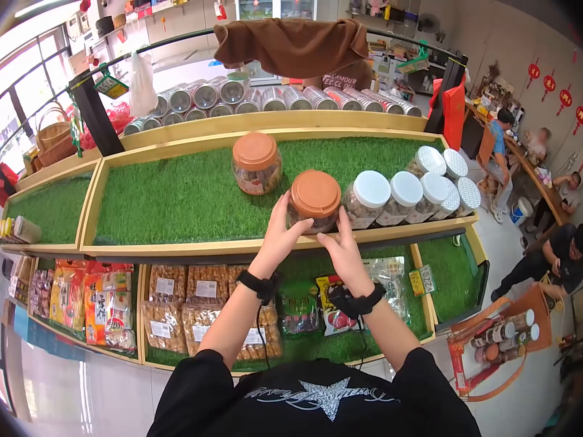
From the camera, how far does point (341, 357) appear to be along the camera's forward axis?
26.96 inches

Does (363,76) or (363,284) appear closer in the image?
(363,284)

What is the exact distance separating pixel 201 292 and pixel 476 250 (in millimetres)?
1438

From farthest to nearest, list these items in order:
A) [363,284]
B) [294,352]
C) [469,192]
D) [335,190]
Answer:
[294,352]
[469,192]
[335,190]
[363,284]

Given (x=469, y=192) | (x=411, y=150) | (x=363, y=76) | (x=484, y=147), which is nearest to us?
(x=469, y=192)

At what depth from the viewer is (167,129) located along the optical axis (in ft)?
1.99

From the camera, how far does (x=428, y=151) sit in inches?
19.96

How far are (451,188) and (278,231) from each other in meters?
0.46

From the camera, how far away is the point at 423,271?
80.0 cm

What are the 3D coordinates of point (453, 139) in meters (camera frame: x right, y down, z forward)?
(0.560, -0.270, 0.586)

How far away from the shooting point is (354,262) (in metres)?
0.34

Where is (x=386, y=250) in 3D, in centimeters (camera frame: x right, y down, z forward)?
(41.1, 13.9, 90.2)

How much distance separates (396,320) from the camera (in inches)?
12.74

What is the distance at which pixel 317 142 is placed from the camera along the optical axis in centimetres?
61.5

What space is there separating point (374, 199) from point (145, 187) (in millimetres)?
601

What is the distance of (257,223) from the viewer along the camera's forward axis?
52.2 cm

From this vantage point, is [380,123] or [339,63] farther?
[380,123]

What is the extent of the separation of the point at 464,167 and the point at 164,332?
113.3cm

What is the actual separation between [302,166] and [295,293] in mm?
462

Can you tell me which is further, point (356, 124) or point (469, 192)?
point (356, 124)

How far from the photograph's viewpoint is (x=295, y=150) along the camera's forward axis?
602 millimetres

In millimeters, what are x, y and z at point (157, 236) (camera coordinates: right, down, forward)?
(-344, 48, 499)

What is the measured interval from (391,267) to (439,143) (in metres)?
0.53
